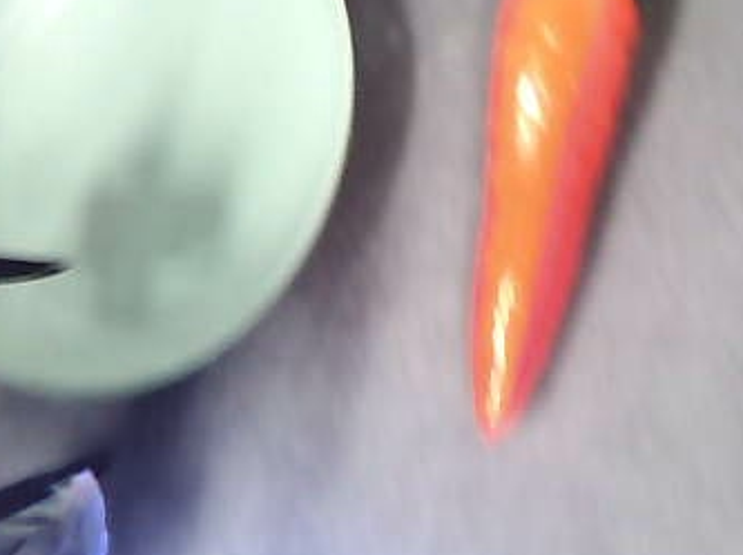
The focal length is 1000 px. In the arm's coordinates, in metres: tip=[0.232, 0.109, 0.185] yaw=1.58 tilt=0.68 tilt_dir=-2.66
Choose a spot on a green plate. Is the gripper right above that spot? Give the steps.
Green plate: pixel (126, 99)
Spot straight below the gripper: (657, 536)
Offset right in the picture ≈ -0.199 m
Offset up in the picture ≈ 0.165 m
Picture right, in the arm's axes = (cos(yaw), sin(yaw)) = (cos(1.58), sin(1.58)) = (-0.009, 1.000)
Picture up, in the arm's axes = (-sin(yaw), cos(yaw)) = (-1.000, -0.009)
Move = offset right × picture right + offset up × picture up = -0.199 × (-0.009, 1.000) + 0.165 × (-1.000, -0.009) = (-0.163, -0.200) m
Target = tip + move = (0.232, 0.109) + (-0.163, -0.200) = (0.069, -0.091) m
Distance to move = √((-0.163)² + (-0.200)²) = 0.258 m
Lined up (within 0.02 m)? 0.258 ≥ 0.02, so no
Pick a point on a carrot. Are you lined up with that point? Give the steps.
Carrot: pixel (543, 166)
Spot straight below the gripper: (657, 536)
Offset right in the picture ≈ -0.024 m
Offset up in the picture ≈ 0.105 m
Picture right, in the arm's axes = (cos(yaw), sin(yaw)) = (cos(1.58), sin(1.58)) = (-0.009, 1.000)
Picture up, in the arm's axes = (-sin(yaw), cos(yaw)) = (-1.000, -0.009)
Move = offset right × picture right + offset up × picture up = -0.024 × (-0.009, 1.000) + 0.105 × (-1.000, -0.009) = (-0.105, -0.025) m
Target = tip + move = (0.232, 0.109) + (-0.105, -0.025) = (0.127, 0.084) m
Distance to move = √((-0.105)² + (-0.025)²) = 0.108 m
Lined up (within 0.02 m)? 0.108 ≥ 0.02, so no
